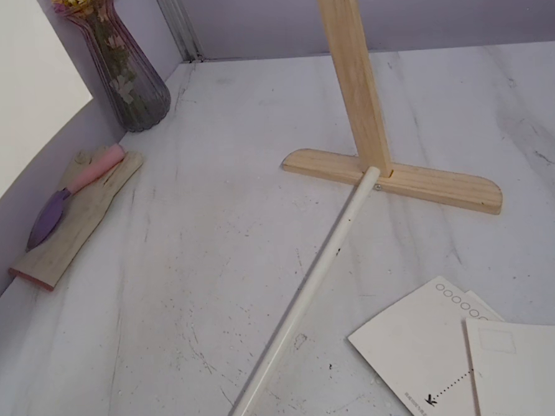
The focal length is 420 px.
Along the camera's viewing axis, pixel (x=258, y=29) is 771 millimeters out.
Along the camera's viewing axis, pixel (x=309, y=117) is 601 millimeters out.
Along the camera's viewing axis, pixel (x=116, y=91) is 644 millimeters out.
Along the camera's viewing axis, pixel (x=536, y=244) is 411 millimeters out.
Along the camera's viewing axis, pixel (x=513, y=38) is 646 millimeters out.
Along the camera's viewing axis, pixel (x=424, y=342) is 374 millimeters out.
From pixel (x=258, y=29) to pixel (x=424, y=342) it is 588 millimeters.
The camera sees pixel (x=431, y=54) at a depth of 613 millimeters.
